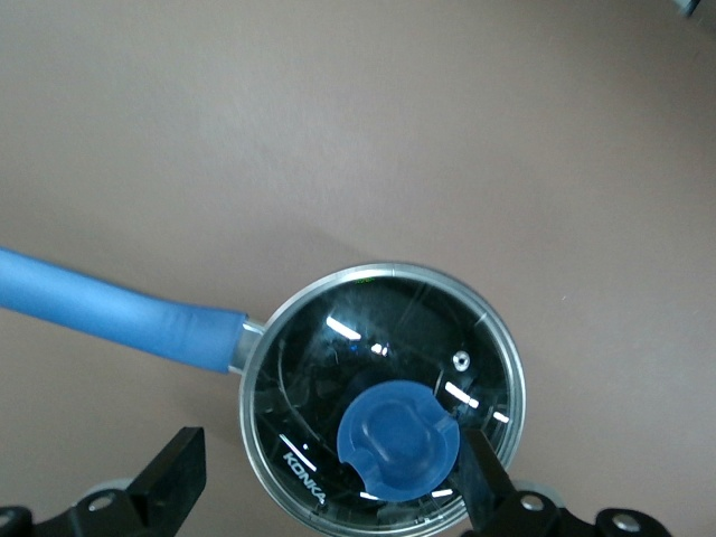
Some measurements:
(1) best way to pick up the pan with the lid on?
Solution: Grip the long handle, keep it level.
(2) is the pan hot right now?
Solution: Can't tell from a photo.
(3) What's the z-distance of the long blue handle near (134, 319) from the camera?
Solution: Looks like 0.239m.
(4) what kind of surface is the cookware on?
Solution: It's on a plain, smooth beige-brown surface.
